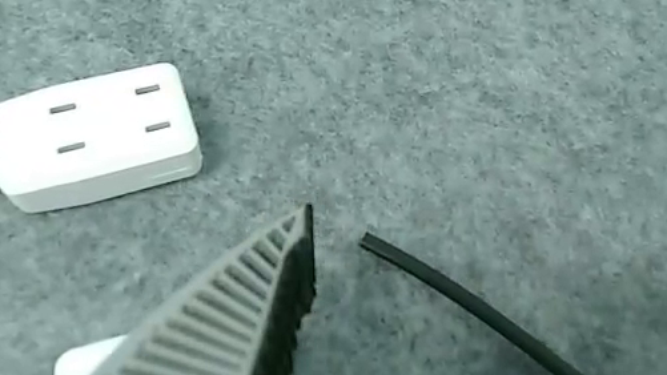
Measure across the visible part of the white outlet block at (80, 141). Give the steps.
Physical size ≈ 3.4 cm
Edges: (65, 82), (95, 201)
Size in pixels = √((95 - 65)² + (201 - 82)²) = 123 px
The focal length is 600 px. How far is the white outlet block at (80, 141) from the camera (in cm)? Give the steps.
Distance from the camera = focal length × physical size / size in pixels = 600 × 3.4 / 123 = 16.6 cm
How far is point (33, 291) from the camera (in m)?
0.156
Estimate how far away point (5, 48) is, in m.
0.185
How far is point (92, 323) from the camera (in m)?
0.156
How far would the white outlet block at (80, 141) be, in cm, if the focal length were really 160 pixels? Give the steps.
Distance from the camera = focal length × physical size / size in pixels = 160 × 3.4 / 123 = 4.4 cm
